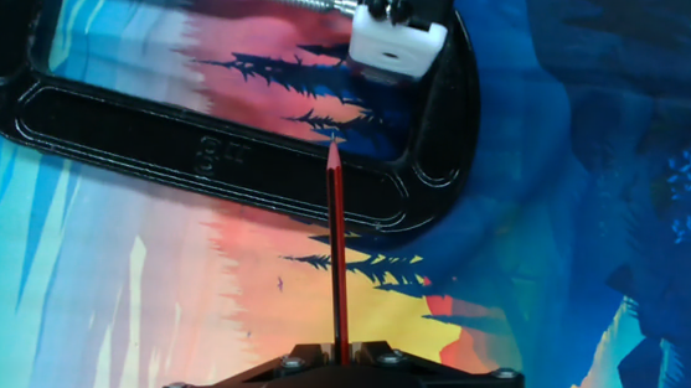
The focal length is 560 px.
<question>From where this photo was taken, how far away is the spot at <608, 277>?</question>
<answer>The depth is 34.6 cm.</answer>
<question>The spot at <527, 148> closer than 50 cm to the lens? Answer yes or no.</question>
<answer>yes</answer>
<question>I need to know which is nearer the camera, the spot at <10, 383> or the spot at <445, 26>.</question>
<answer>The spot at <445, 26>.</answer>
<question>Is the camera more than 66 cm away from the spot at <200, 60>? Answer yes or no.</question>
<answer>no</answer>
